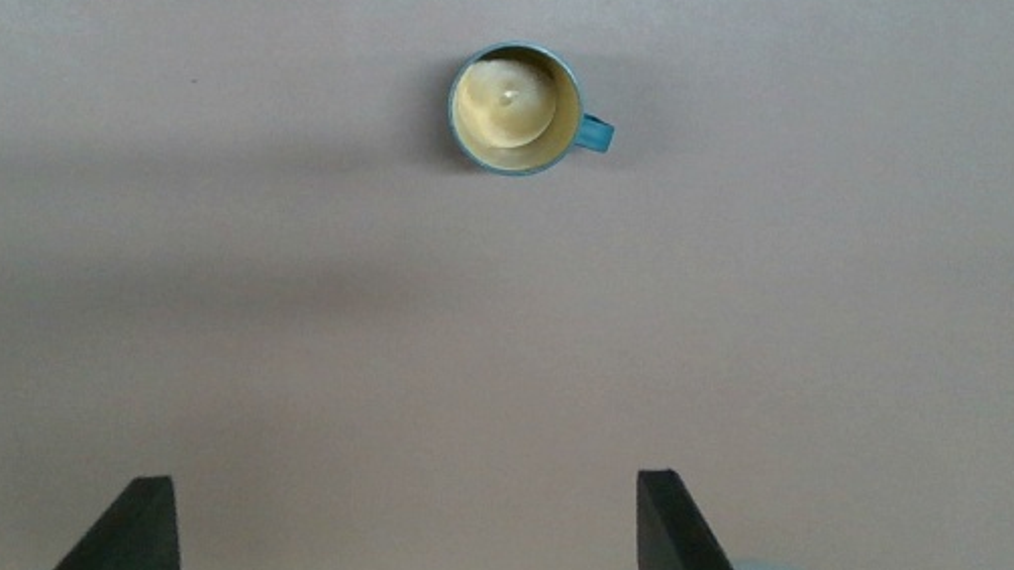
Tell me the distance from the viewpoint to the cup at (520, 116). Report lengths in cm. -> 58.0 centimeters
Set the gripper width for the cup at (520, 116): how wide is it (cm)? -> 9.5 centimeters
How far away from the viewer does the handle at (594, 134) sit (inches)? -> 21.7 inches
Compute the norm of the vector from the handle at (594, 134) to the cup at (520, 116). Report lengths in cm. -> 6.0 centimeters
